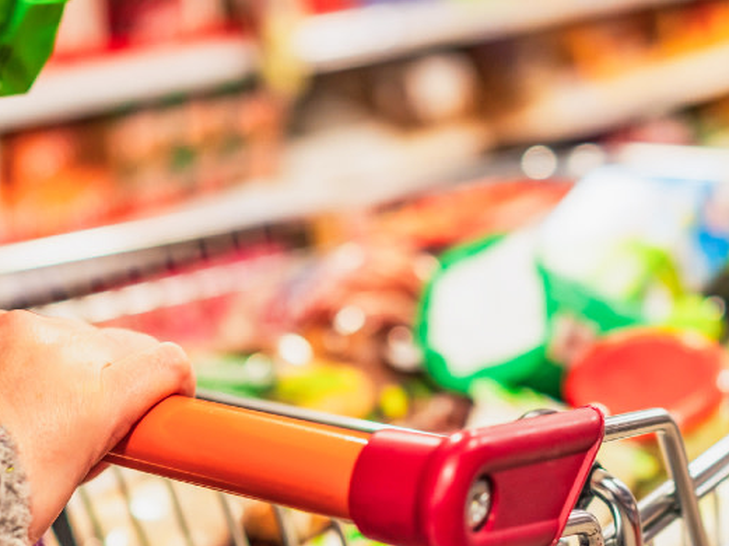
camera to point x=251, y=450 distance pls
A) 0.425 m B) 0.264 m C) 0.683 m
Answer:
C) 0.683 m
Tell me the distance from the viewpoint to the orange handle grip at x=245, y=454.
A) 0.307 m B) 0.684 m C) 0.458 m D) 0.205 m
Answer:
B) 0.684 m
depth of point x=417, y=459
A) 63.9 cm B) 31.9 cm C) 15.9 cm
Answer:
A) 63.9 cm
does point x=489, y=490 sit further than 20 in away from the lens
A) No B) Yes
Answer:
B) Yes
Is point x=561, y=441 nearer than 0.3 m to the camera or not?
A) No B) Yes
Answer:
A) No
